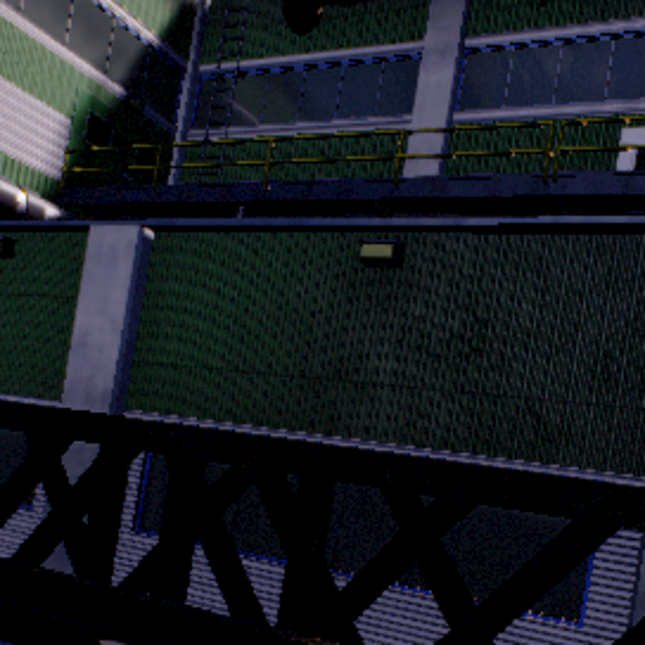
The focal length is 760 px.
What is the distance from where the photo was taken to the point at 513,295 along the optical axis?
8149mm

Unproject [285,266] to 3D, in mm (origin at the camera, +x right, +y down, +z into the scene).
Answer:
(-377, -604, 9912)

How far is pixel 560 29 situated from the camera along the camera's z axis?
17.9 meters

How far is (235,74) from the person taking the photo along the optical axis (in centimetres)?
2200

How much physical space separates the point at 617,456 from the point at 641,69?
12.3 meters

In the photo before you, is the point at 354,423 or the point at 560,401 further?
the point at 354,423

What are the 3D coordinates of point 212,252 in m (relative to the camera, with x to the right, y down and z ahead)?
(-1.33, -0.80, 10.62)

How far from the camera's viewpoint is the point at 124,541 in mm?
10205

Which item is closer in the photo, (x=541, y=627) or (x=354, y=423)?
(x=541, y=627)

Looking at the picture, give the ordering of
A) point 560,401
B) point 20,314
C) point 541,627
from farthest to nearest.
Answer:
point 20,314 → point 560,401 → point 541,627

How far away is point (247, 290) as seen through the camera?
1014 cm

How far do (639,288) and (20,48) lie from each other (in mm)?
16228

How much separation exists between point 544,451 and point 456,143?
1236cm

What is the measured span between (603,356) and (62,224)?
25.9 feet

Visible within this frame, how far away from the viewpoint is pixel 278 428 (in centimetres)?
935

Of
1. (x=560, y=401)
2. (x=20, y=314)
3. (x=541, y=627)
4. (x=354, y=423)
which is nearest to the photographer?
(x=541, y=627)

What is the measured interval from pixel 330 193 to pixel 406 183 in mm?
1658

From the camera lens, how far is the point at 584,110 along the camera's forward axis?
17.1 m

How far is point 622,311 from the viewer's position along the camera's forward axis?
7456 millimetres

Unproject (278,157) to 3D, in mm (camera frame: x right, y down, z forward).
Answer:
(-918, -4004, 21417)

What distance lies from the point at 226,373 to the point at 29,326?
3749 mm

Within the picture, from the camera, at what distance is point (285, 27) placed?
2239 cm

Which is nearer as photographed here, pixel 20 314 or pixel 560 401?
pixel 560 401
